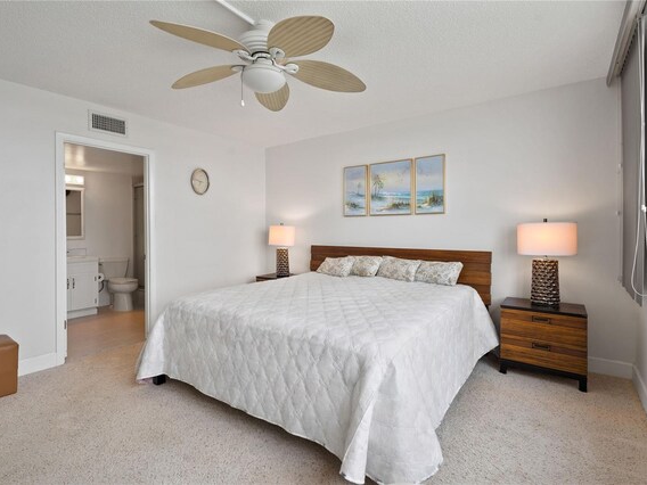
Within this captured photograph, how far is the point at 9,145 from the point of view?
114 inches

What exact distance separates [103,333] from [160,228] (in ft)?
4.78

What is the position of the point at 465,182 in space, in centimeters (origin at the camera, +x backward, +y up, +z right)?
(-355, 60, 142)

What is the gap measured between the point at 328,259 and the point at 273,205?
143 cm

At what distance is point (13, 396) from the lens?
8.36 feet

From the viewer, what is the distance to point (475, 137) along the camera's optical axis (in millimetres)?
3478

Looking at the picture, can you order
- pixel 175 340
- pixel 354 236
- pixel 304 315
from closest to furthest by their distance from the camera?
pixel 304 315 → pixel 175 340 → pixel 354 236

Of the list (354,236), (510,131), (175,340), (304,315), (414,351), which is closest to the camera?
(414,351)

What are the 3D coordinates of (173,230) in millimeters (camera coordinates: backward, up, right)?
(-4092, 138, -1737)

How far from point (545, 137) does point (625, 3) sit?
1.30 meters

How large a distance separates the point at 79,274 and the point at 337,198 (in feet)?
12.4

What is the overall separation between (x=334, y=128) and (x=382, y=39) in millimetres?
1986

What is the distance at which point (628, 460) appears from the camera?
5.97ft

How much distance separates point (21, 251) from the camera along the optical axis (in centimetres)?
298

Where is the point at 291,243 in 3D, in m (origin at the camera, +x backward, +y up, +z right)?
(-4.61, -0.01, -0.42)

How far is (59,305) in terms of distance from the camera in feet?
10.6

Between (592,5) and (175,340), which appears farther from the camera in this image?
(175,340)

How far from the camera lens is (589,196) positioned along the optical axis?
9.74 feet

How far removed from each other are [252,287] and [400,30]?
2.23 m

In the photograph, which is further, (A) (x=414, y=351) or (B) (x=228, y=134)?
(B) (x=228, y=134)

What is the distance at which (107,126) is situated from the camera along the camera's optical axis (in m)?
3.49

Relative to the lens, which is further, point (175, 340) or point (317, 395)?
point (175, 340)

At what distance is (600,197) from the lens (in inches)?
115
